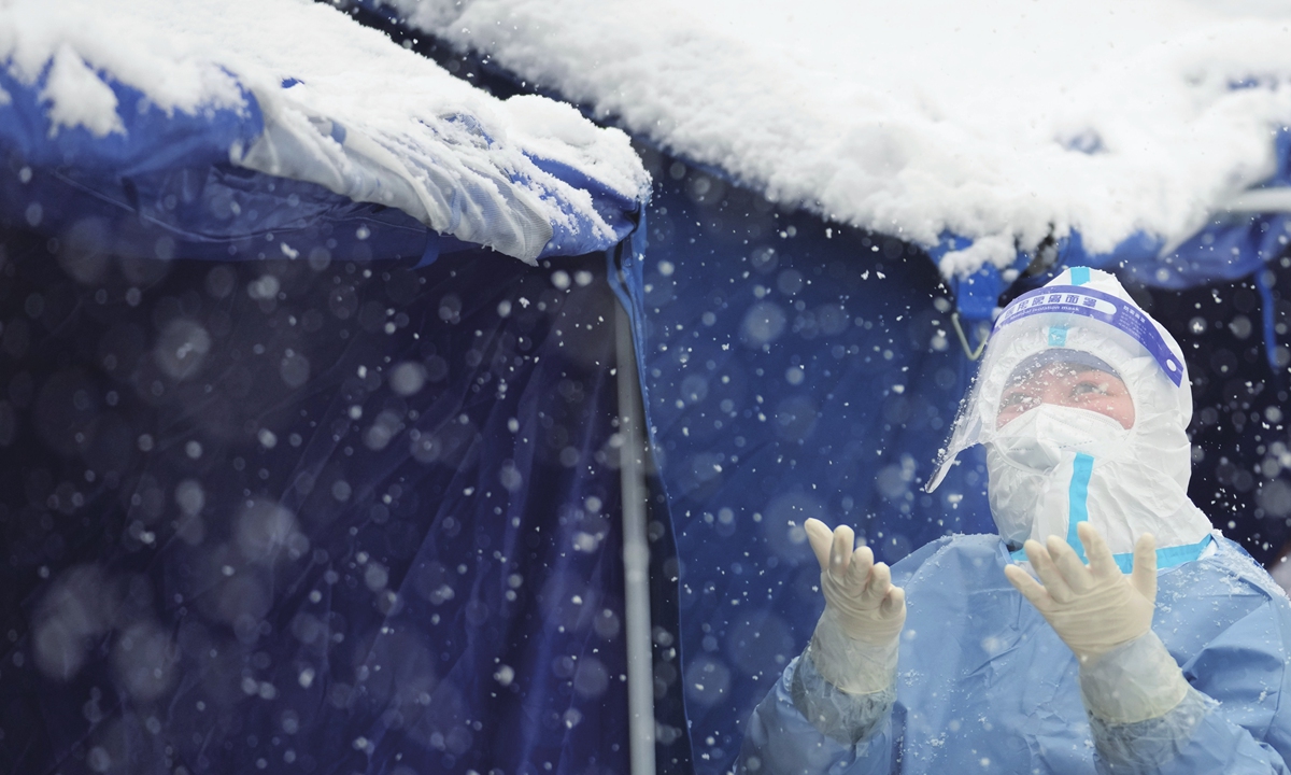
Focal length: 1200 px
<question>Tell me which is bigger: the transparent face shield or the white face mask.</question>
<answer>the transparent face shield</answer>
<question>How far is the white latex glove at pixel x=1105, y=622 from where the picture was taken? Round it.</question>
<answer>approximately 109 cm</answer>
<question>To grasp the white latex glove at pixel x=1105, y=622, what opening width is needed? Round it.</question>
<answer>approximately 9 cm</answer>
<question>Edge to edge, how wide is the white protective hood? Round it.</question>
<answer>approximately 30 cm</answer>
